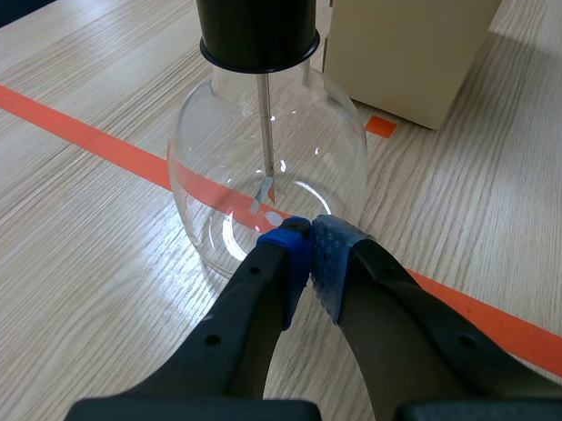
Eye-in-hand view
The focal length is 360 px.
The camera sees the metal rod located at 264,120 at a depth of 125 mm.
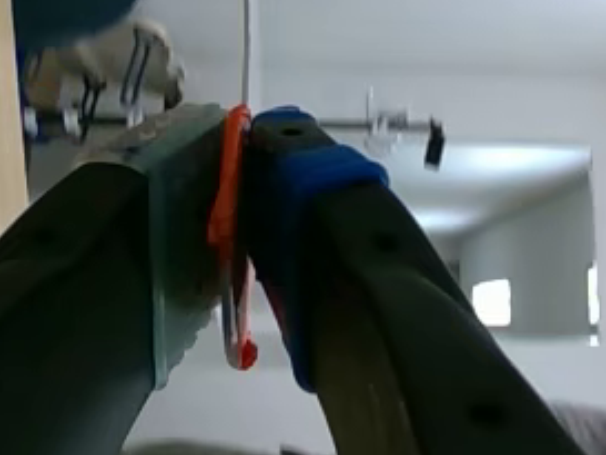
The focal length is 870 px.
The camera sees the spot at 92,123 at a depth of 1885 mm.
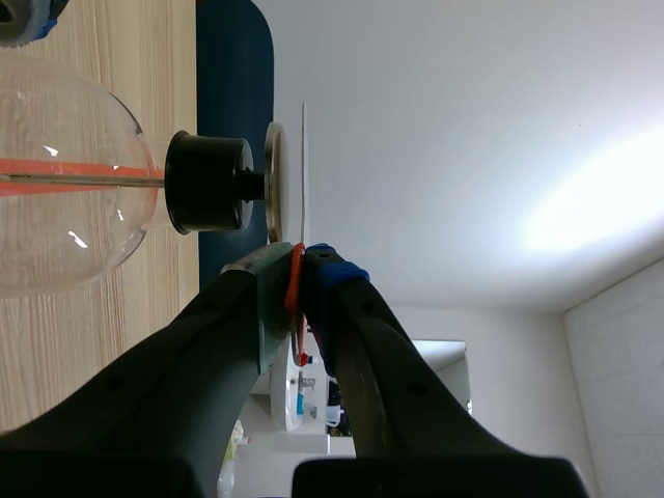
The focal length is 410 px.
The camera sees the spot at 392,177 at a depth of 1422 mm.
